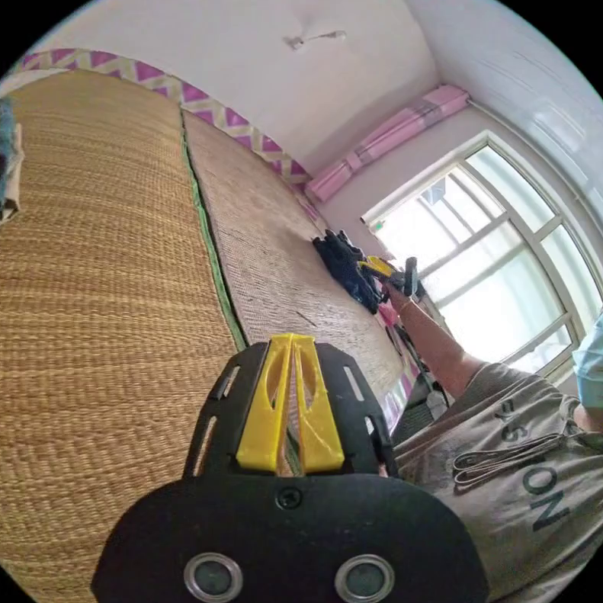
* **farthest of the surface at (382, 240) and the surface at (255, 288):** The surface at (382, 240).
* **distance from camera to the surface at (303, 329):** 0.62 m.
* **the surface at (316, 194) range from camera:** 2.95 m.
